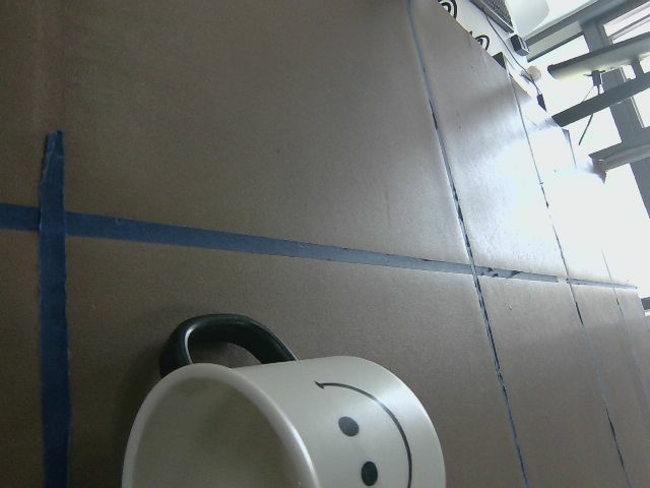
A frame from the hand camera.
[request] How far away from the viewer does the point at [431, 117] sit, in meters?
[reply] It's about 0.513 meters away.
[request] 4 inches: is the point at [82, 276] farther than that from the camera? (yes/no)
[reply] yes
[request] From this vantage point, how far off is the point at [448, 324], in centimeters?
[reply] I'd say 40.8 centimeters.
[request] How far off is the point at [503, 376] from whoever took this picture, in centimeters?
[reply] It's roughly 46.4 centimeters from the lens.
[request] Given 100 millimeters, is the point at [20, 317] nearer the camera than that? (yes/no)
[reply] no
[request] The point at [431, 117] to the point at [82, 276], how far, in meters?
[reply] 0.418 meters or so.
